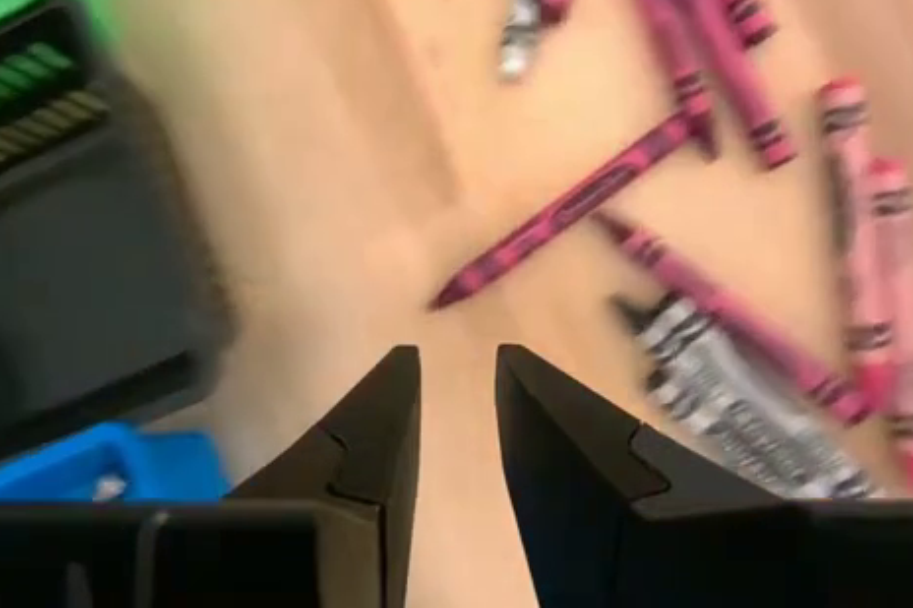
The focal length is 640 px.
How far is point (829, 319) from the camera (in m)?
0.18
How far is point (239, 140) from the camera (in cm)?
21.1
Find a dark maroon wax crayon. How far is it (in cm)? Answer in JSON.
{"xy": [573, 207], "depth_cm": 18.8}
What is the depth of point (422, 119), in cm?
20.0
